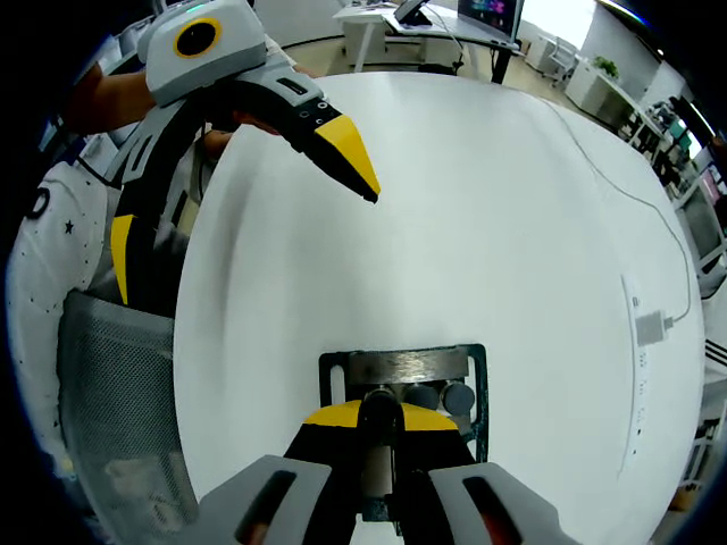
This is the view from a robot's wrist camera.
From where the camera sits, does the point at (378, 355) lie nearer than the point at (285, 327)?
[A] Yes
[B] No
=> [A] Yes
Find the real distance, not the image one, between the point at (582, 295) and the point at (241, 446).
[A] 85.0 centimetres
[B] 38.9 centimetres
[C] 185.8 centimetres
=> [B] 38.9 centimetres
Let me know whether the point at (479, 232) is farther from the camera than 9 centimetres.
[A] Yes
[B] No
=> [A] Yes
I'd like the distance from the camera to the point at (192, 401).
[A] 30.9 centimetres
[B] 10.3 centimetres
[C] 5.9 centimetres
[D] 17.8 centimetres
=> [D] 17.8 centimetres
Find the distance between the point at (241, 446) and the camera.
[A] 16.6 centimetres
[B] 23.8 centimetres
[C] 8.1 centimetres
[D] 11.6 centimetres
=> [A] 16.6 centimetres
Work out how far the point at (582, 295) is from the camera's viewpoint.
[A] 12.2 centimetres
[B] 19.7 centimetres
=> [B] 19.7 centimetres
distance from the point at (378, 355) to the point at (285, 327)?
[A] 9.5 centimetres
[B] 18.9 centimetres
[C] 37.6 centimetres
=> [A] 9.5 centimetres
